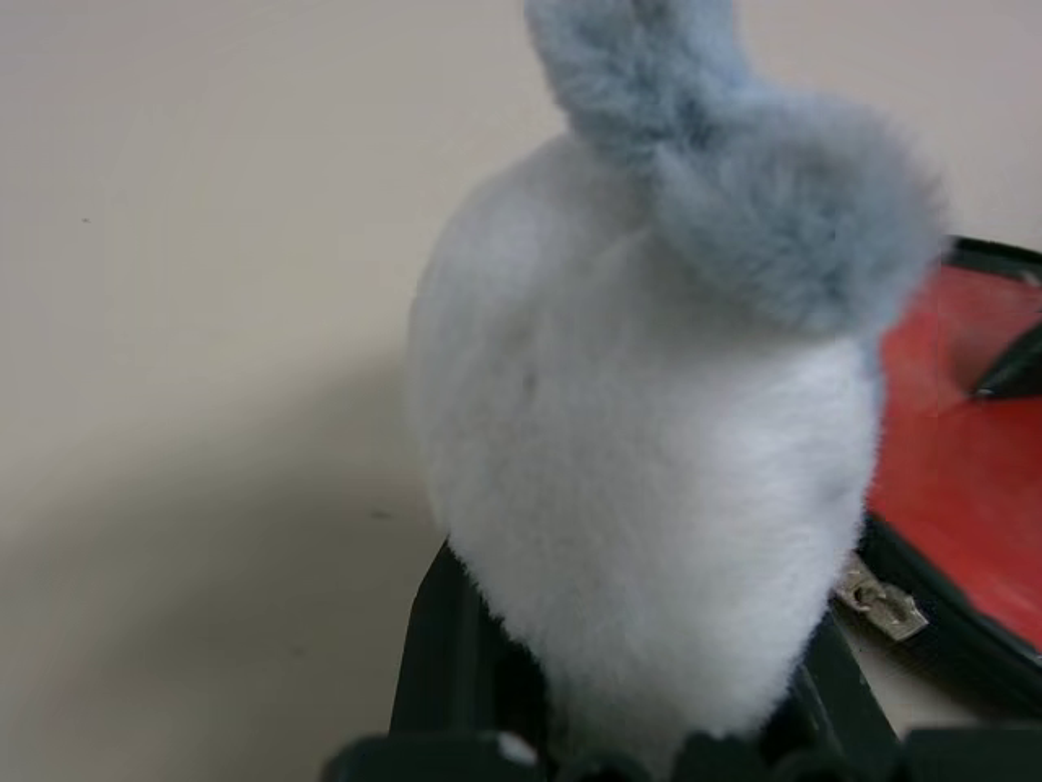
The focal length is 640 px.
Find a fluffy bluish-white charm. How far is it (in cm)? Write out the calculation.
Location: (650, 491)
Endpoints: (542, 665), (763, 78)
Size in pixels = sqrt((763 - 542)^2 + (665 - 78)^2) = 627 px
True size: about 5.8 cm
Depth = focal length * true size / size in pixels = 640 * 5.8 / 627 = 5.9 cm
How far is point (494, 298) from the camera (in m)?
0.068
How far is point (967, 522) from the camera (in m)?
0.133
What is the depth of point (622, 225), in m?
0.060
